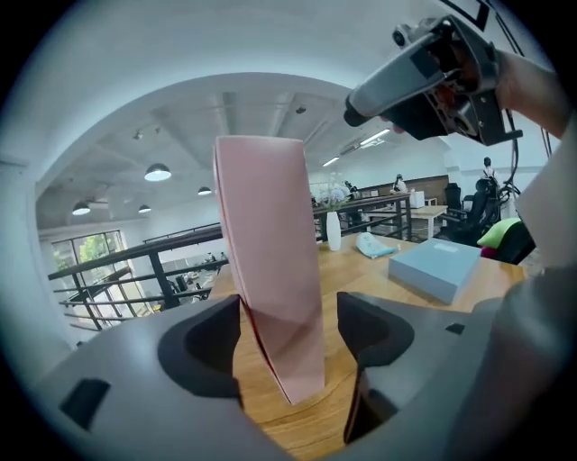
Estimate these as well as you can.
For this image, is the spot at (211, 141) less than 7 meters away from the camera? Reply YES or NO.
YES

Estimate depth: the spot at (300, 128). Answer in metres. Digits only.
3.76

Given the spot at (192, 154) and the spot at (406, 300), return the one closer to the camera.
spot at (406, 300)

